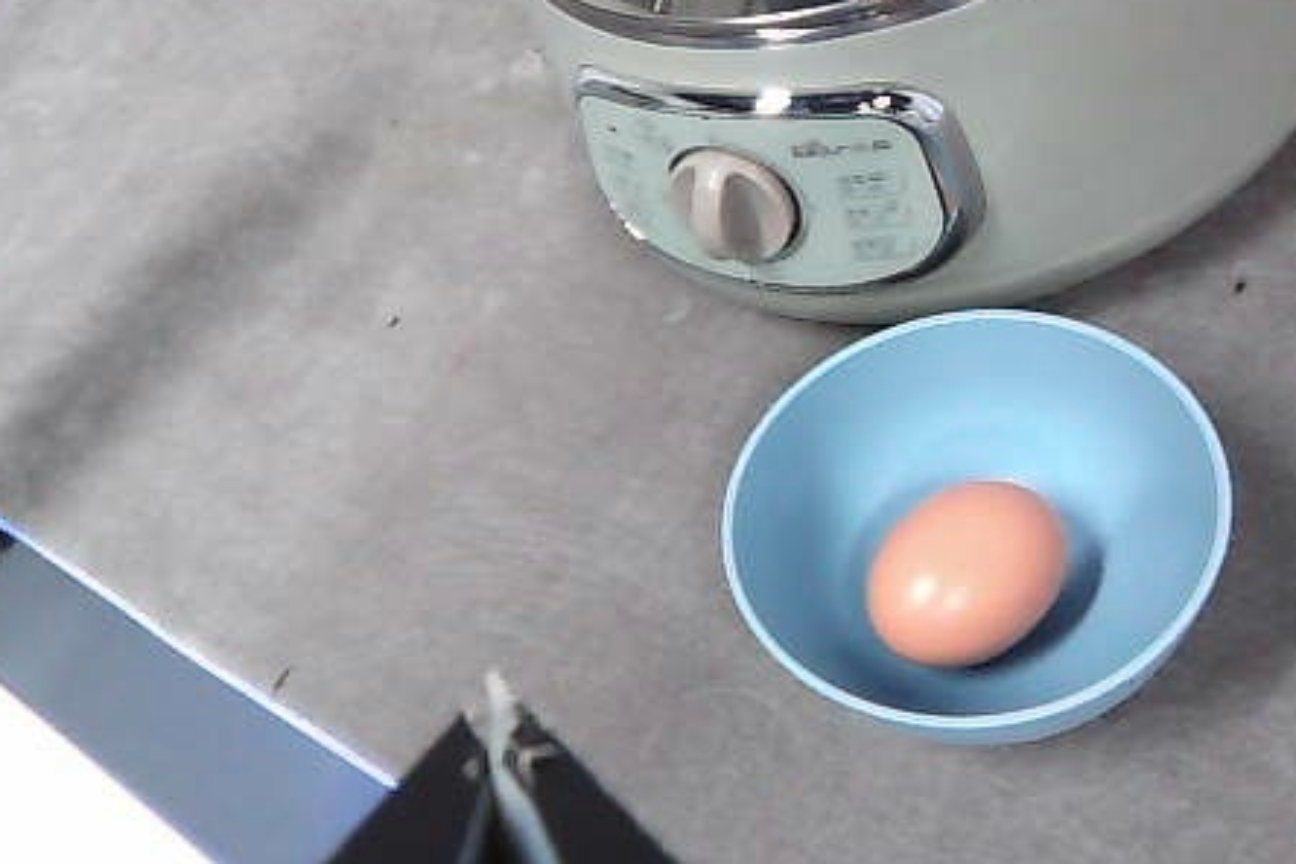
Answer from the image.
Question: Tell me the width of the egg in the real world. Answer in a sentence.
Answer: The egg is roughly 2.2 inches across.

